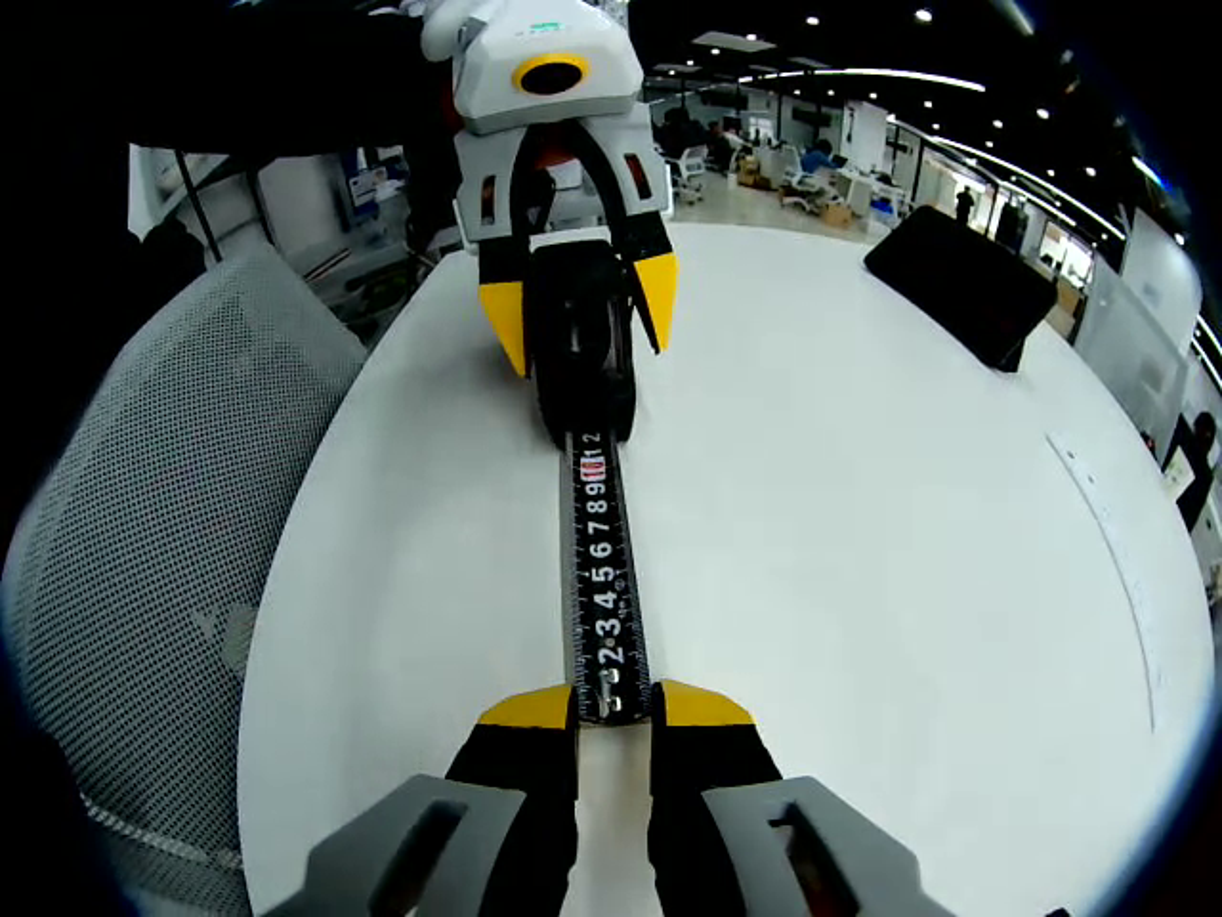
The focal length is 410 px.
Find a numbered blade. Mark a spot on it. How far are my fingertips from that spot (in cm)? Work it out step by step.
Where the fingertips would meet: pixel (628, 668), depth ≈ 12.5 cm
Numbered blade: pixel (608, 635), depth ≈ 12.6 cm
Forward = object depth - fingertip depth = 12.6 - 12.5 = 0.1 cm
Right of the fingertips ≈ -0.7 cm
Down from the fingertips ≈ -1.2 cm
Total distance = √(forward² + right² + down²) = √(0.1² + (-0.7)² + (-1.2)²) = 1.4 cm
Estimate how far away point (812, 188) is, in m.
2.888
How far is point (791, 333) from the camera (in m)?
0.262
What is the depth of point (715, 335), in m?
0.264
